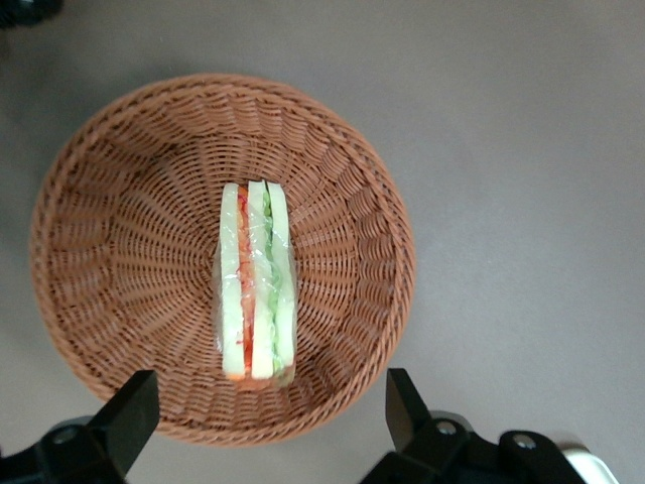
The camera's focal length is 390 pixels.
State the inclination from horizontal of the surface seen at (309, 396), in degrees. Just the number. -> 62
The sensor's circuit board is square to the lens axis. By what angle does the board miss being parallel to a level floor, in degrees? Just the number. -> 9
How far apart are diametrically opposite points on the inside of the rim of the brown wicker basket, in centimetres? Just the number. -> 27
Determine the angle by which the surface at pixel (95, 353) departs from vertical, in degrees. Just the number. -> 30
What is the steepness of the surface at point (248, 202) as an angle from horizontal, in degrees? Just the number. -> 40
